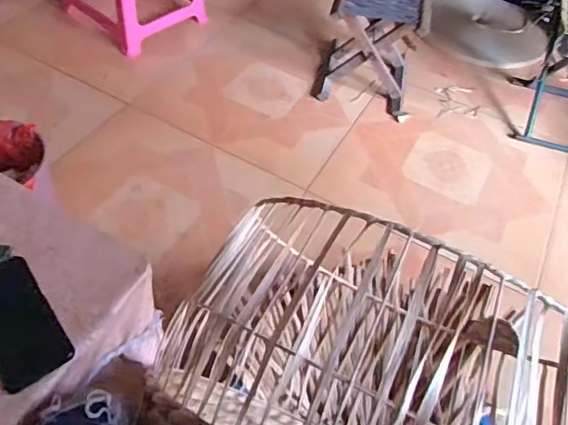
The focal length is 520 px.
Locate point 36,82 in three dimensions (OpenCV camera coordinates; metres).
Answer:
(-0.746, -0.395, 1.548)

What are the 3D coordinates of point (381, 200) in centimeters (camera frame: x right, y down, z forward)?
(25.5, -3.3, 137.6)

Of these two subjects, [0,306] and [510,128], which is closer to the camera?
[0,306]

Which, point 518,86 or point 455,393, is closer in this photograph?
point 455,393

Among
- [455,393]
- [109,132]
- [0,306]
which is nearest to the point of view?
[0,306]

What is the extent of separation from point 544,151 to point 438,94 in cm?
35.3

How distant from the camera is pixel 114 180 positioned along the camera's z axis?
4.386 ft

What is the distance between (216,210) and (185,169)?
164mm

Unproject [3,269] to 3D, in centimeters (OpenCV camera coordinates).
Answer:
(-35.5, 7.1, 67.6)

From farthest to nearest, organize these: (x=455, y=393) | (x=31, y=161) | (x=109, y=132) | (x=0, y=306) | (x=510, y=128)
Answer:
(x=510, y=128)
(x=109, y=132)
(x=31, y=161)
(x=455, y=393)
(x=0, y=306)

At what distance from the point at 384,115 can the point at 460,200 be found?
13.36 inches

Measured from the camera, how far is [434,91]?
1.650 metres

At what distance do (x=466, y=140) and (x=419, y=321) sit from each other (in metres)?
0.780

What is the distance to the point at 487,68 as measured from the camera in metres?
1.825

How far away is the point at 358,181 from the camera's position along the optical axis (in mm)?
1426

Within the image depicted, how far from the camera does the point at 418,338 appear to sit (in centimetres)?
97.1

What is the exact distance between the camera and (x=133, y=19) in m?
1.554

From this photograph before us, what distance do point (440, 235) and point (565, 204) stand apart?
0.345 metres

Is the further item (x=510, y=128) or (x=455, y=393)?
(x=510, y=128)

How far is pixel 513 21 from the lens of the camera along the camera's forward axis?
6.185ft

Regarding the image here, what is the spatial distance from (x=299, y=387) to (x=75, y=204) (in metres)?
0.693

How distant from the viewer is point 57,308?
2.134 feet

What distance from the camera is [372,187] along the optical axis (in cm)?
141.1
